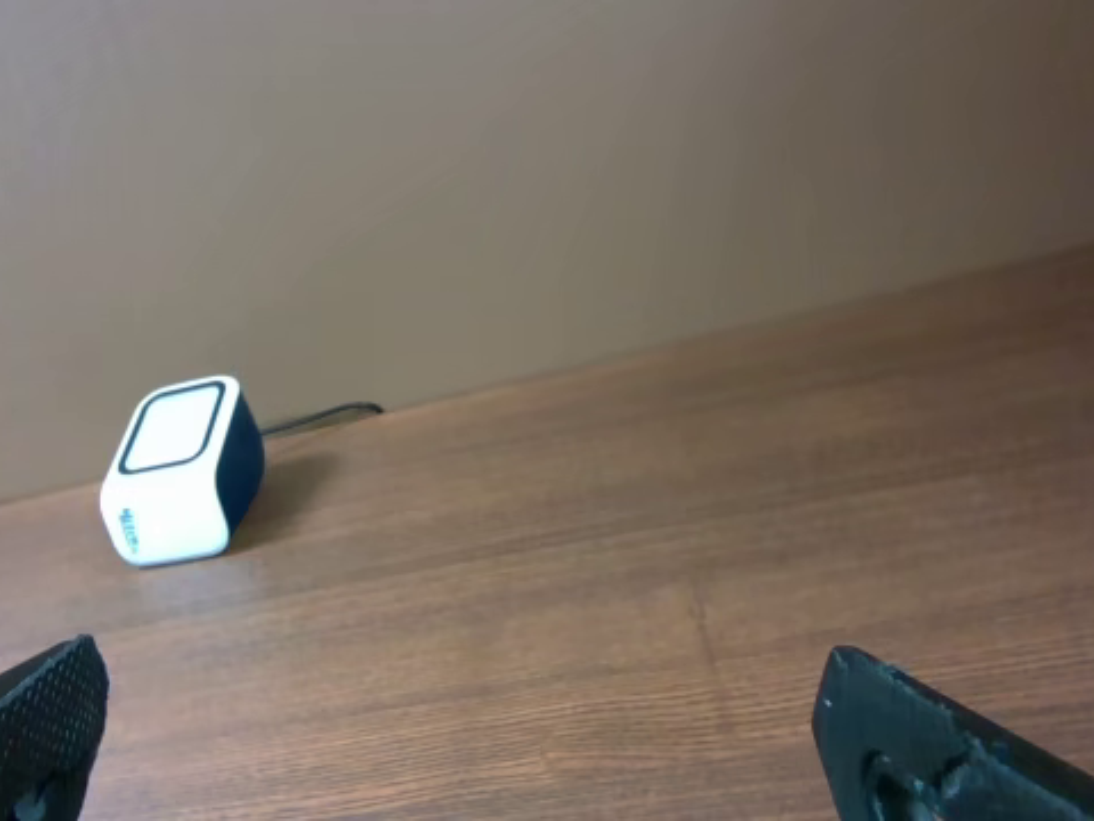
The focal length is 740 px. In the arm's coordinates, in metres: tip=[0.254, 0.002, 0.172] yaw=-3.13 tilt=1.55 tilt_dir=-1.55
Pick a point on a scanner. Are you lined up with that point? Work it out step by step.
Scanner: pixel (178, 502)
Going straight down, the gripper lands: below the picture
Gap right in the picture: about -0.233 m
Gap up in the picture: about 0.344 m
Picture right, in the arm's axes = (cos(yaw), sin(yaw)) = (cos(-3.13), sin(-3.13)) = (-1.000, -0.012)
Picture up, in the arm's axes = (-sin(yaw), cos(yaw)) = (0.012, -1.000)
Move = gap right * picture right + gap up * picture up = -0.233 * (-1.000, -0.012) + 0.344 * (0.012, -1.000) = (0.237, -0.341) m
Target = tip + move = (0.254, 0.002) + (0.237, -0.341) = (0.491, -0.339) m
Distance to move = sqrt(0.237^2 + (-0.341)^2) = 0.415 m
Lined up (within 0.02 m)? 0.415 >= 0.02, so no
